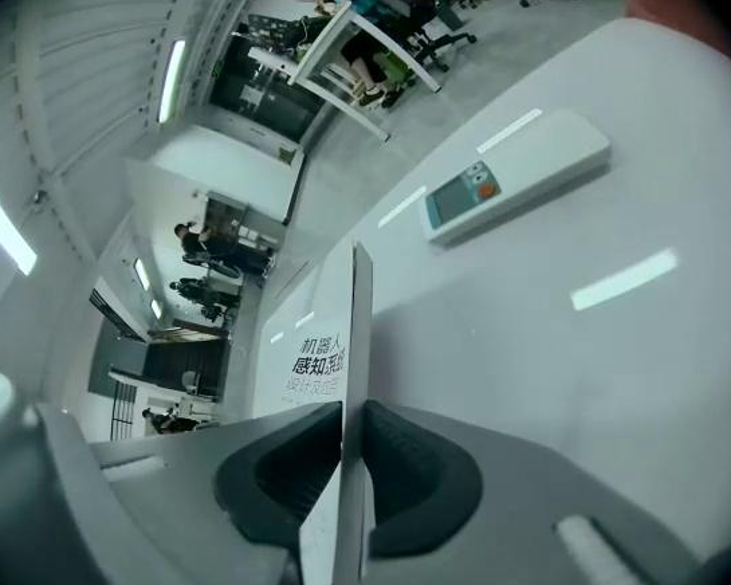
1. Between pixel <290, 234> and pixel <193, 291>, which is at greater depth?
pixel <193, 291>
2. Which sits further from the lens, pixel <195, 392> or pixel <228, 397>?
pixel <195, 392>
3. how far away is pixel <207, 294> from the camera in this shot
3.29m
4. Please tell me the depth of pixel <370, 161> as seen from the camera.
1.35m
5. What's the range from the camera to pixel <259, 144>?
3.50m
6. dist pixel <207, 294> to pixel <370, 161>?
3.77m
